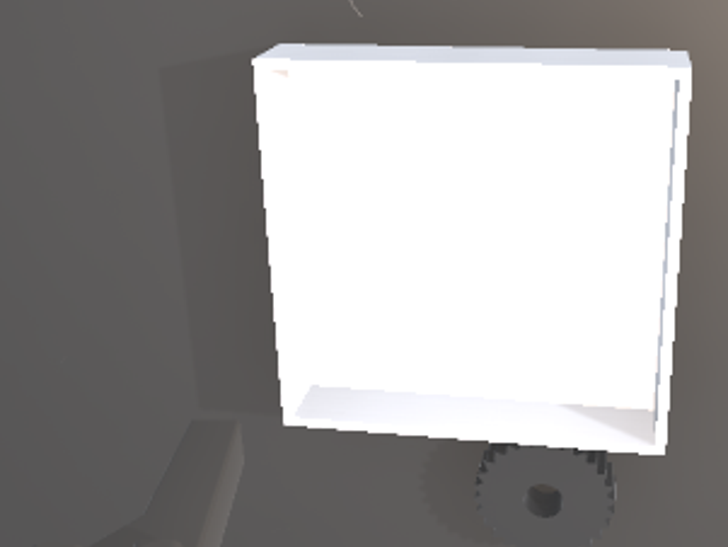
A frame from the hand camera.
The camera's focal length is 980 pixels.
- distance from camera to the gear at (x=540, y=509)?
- Close to 0.351 m.
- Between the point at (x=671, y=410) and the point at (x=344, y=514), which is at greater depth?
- The point at (x=344, y=514) is the more distant one.
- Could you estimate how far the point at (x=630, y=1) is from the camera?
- 0.283 m or so.
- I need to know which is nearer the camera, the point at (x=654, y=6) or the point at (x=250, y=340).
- The point at (x=654, y=6) is closest.
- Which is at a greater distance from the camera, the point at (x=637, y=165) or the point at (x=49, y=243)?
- The point at (x=49, y=243) is the more distant one.
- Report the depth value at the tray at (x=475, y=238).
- Roughly 0.323 m from the viewpoint.
